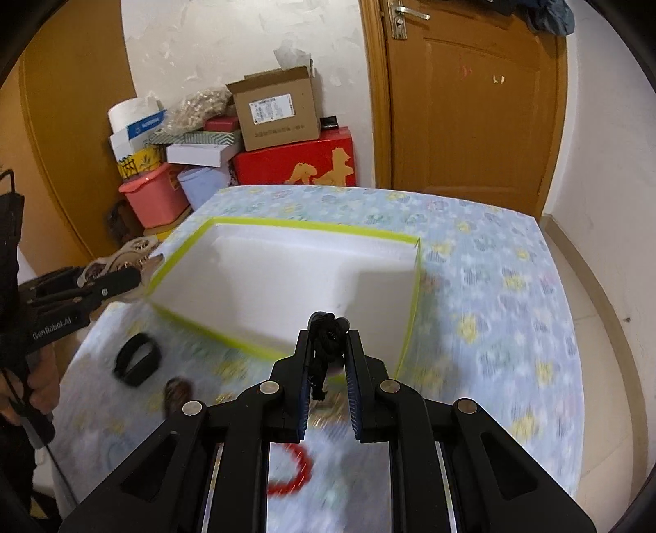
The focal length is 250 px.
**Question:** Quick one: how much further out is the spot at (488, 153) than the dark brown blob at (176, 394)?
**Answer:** roughly 604 millimetres

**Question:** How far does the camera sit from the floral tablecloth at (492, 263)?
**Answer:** roughly 243 millimetres

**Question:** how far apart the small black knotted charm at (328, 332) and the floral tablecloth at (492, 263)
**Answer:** roughly 234 millimetres

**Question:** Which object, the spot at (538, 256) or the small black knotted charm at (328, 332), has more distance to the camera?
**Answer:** the spot at (538, 256)

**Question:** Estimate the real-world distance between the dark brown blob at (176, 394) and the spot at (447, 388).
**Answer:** roughly 225 millimetres

